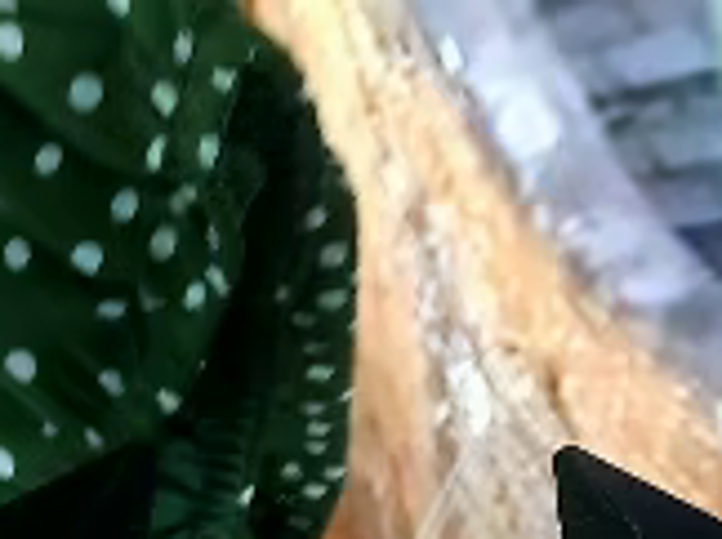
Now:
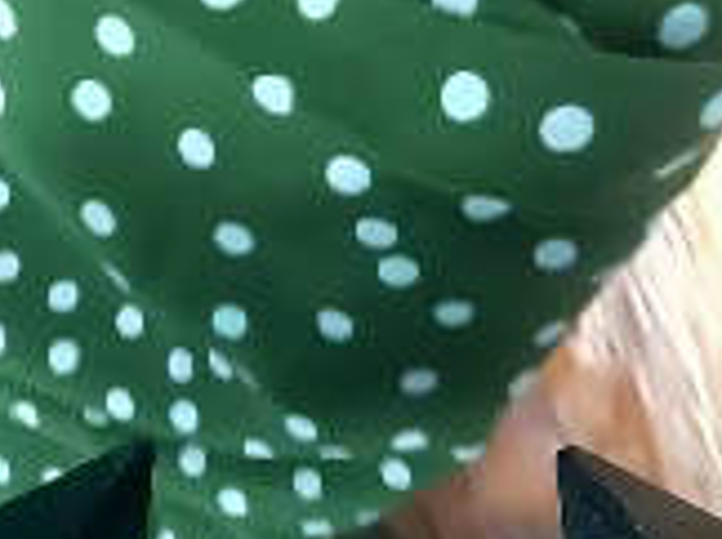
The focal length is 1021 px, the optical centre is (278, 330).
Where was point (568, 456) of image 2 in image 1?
on the gripper
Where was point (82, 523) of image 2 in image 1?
on the gripper
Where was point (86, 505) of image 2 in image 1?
on the gripper
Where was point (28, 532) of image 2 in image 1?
on the gripper
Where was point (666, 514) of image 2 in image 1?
on the gripper
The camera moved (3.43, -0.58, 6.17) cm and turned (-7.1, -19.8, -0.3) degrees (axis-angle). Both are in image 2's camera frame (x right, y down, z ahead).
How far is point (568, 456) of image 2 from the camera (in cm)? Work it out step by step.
Match in image 1: it moves with the camera, so can't triangulate
Depth: about 16.0 cm
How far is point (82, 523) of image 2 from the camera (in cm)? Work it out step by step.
Match in image 1: it moves with the camera, so can't triangulate
Depth: about 13.1 cm
